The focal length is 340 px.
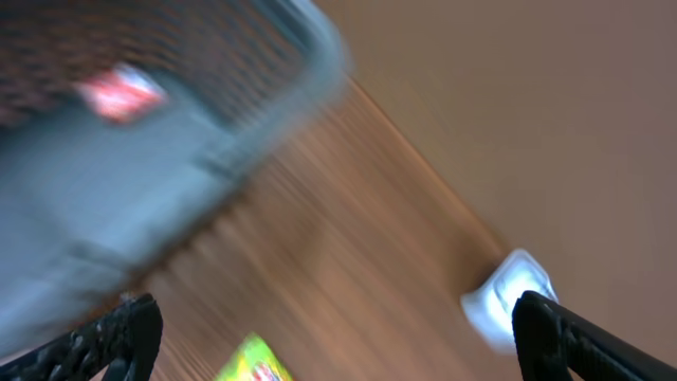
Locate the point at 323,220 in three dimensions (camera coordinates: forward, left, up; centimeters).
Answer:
(55.4, 2.7, -4.7)

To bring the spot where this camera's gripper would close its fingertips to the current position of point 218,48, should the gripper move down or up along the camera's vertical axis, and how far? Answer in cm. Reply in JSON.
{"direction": "up", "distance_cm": 20.2}

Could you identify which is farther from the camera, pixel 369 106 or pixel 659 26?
pixel 369 106

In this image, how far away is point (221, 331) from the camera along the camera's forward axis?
44.1cm

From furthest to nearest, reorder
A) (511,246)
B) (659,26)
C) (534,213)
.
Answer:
1. (511,246)
2. (534,213)
3. (659,26)

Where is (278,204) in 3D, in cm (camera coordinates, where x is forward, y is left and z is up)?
(53.5, 9.6, -2.1)

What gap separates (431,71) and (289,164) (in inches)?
10.82

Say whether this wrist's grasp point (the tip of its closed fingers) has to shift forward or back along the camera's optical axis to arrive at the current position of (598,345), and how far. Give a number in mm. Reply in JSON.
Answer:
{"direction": "back", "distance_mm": 28}

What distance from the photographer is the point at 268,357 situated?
43.7cm

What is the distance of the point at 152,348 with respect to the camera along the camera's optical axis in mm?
91

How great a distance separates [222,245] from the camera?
18.98 inches

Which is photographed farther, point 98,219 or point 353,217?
point 353,217

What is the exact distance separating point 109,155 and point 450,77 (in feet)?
1.656

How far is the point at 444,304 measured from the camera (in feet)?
1.899

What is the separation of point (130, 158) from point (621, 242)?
0.726 meters

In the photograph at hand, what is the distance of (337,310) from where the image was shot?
1.668ft

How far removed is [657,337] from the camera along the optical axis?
1.894ft

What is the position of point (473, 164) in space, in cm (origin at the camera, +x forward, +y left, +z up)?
(61.2, -23.7, 4.8)

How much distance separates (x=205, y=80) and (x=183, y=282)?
269 mm

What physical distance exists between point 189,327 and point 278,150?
290 mm

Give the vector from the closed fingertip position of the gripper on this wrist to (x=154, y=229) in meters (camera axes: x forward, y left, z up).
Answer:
(0.140, 0.127, 0.008)

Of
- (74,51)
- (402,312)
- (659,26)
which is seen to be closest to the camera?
(659,26)

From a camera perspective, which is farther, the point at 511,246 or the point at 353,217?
the point at 511,246

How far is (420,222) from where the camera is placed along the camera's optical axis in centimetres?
62.3

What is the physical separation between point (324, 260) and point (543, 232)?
39.0 cm

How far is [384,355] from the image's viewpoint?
509mm

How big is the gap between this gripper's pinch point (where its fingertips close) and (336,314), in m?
0.436
